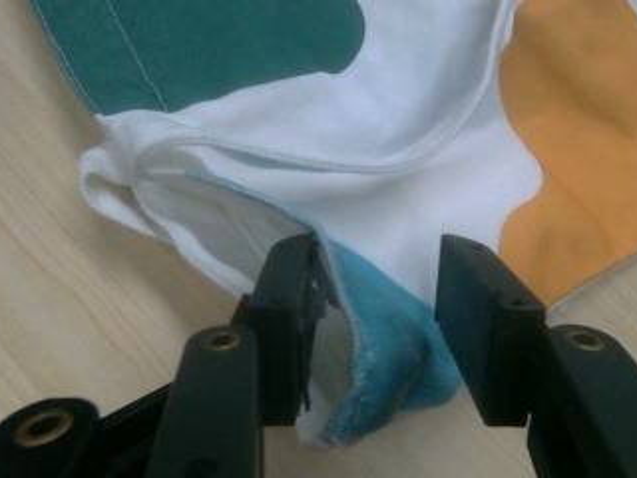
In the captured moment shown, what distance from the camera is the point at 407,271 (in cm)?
14.2

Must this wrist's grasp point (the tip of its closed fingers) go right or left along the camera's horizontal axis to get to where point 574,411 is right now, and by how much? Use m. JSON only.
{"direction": "right", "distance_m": 0.021}

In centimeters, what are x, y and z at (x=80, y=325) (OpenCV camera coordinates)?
(-7.4, 2.7, 13.7)

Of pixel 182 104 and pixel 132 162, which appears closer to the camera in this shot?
pixel 132 162

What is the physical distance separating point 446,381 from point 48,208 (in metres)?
0.143

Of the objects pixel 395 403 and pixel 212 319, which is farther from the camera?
pixel 212 319

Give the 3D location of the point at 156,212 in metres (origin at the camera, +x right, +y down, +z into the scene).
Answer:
(-0.049, -0.008, 0.133)

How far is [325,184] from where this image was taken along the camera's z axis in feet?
0.461

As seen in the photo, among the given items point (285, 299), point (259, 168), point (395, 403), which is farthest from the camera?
point (259, 168)

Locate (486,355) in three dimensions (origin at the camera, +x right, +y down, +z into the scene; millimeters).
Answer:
(30, 21, 77)

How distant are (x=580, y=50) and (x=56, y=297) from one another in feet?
0.792

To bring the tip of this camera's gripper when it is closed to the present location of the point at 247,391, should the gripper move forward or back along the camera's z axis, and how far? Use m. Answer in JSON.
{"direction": "back", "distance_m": 0.054}

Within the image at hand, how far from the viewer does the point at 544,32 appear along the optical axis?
0.198 metres

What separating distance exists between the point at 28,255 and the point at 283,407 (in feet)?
0.373

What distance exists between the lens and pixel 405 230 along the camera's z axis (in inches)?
6.00

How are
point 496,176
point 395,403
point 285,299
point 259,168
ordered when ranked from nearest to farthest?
point 285,299 < point 395,403 < point 259,168 < point 496,176

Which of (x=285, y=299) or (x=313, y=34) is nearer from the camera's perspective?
(x=285, y=299)

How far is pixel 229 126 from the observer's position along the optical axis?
0.527ft

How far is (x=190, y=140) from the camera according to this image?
0.128 meters

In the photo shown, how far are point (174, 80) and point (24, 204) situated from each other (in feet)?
0.223

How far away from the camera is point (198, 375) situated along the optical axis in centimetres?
6.1

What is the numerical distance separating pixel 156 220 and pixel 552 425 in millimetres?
114

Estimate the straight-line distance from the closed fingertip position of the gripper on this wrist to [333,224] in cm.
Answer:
3.4

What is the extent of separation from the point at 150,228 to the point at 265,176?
43 mm

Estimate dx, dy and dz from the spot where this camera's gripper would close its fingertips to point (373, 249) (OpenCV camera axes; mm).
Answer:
(5, -3, 31)

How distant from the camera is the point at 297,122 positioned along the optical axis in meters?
0.167

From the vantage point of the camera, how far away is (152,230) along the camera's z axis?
0.144 m
